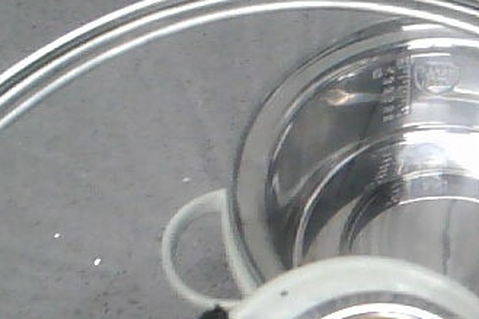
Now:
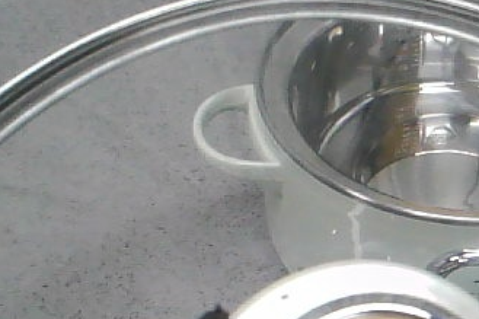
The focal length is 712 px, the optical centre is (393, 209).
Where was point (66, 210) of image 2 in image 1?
[30, 282]
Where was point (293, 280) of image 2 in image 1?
moved
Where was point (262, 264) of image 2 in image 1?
out of view
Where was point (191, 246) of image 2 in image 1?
out of view
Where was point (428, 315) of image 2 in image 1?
moved
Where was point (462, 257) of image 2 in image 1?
out of view
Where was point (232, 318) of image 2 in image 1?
on the gripper
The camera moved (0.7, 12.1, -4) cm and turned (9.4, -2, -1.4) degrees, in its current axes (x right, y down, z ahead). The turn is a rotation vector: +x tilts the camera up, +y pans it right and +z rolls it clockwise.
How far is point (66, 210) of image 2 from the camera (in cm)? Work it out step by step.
Same point in image 1: (30, 282)
Lens distortion: small
Without the rotation = (30, 282) rotated by (-9.4, 2, 1.4) degrees = (48, 392)
Parallax in y = 392 − 210 = 182 px
Pixels from centre = 392 − 209 = 183 px
Depth = (focal length × move down − pixels from centre × move ahead) ÷ parallax = (712 × 12.1 − 183 × (-4)) ÷ 182 = (8615.2 − (-732)) ÷ 182 = 9347.2 ÷ 182 = 51.4 cm
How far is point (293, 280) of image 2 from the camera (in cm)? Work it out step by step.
Same point in image 1: it moved, so can't triangulate
Depth by eye ≈ 12.0 cm
